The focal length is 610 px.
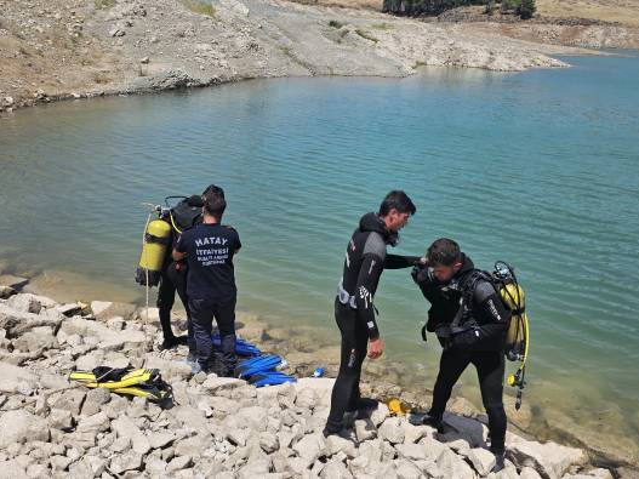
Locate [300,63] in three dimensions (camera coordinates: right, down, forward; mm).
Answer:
(-1736, -15758, 55085)

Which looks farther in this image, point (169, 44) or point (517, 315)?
point (169, 44)

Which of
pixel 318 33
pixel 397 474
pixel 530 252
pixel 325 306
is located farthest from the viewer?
pixel 318 33

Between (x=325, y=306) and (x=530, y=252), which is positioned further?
(x=530, y=252)

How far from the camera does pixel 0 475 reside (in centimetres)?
546

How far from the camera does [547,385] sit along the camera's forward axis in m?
9.61

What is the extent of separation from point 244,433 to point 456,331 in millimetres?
2504

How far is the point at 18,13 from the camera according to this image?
133ft

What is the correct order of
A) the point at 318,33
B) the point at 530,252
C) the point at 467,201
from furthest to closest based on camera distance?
the point at 318,33 → the point at 467,201 → the point at 530,252

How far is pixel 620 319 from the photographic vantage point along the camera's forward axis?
11.5m

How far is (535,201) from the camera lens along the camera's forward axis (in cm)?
1885

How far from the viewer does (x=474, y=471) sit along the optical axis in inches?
264

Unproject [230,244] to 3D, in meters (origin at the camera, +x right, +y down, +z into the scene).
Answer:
(-1.14, 0.06, 7.95)

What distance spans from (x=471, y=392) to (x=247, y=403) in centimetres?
374

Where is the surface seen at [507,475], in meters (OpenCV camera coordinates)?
(2.05, 2.58, 6.69)

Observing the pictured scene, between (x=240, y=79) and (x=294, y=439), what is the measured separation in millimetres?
43608

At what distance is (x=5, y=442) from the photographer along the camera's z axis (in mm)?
5943

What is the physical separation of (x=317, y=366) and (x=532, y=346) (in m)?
3.88

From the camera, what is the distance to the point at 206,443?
6.40 metres

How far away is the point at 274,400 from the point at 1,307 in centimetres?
485

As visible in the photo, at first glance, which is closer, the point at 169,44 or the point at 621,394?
the point at 621,394

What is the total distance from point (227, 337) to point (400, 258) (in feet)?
10.1

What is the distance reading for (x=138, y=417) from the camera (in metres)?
6.75
